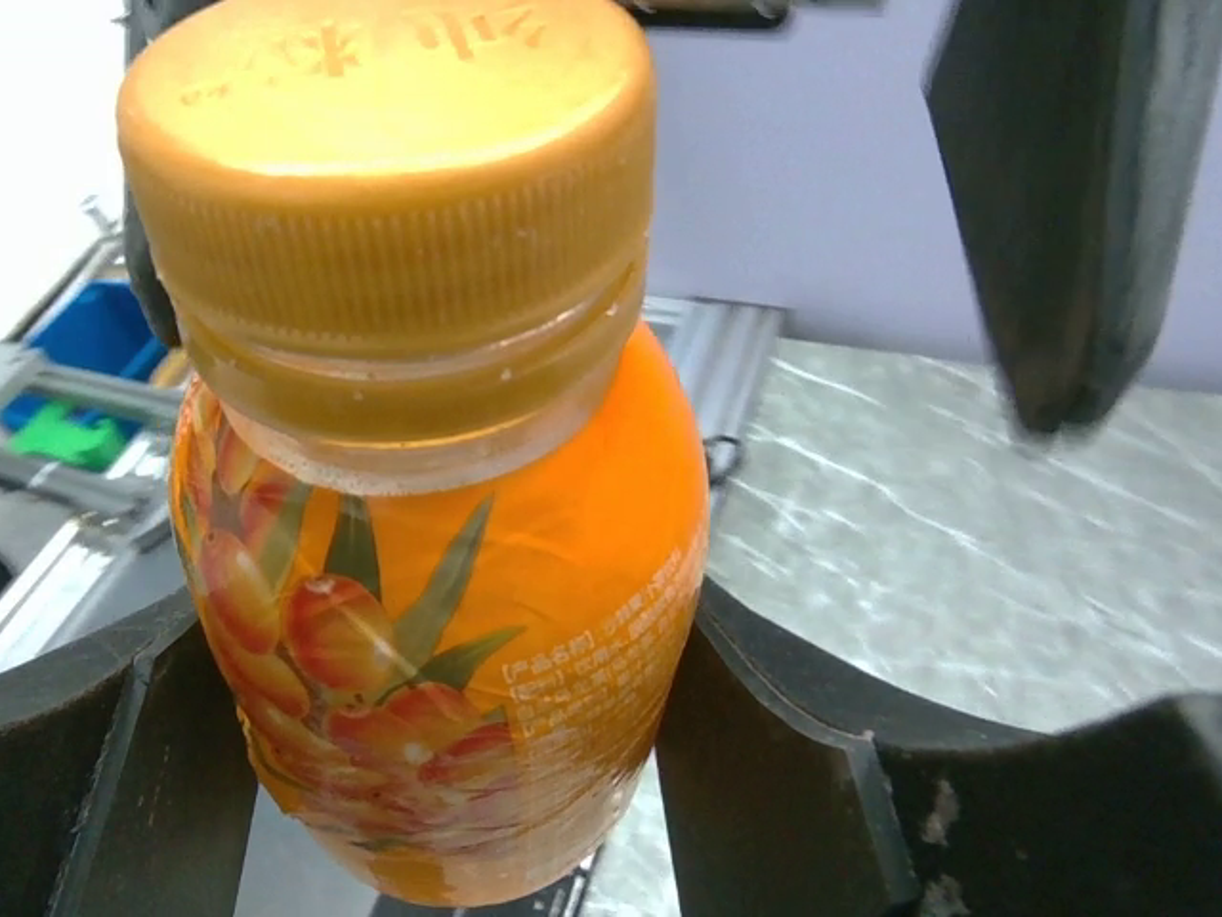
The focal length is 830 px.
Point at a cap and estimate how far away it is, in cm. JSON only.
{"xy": [388, 151], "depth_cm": 5.0}
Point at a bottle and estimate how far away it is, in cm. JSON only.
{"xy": [438, 486], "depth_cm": 6.8}
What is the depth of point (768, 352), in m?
0.762
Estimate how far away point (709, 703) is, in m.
0.098
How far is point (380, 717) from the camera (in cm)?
8.0
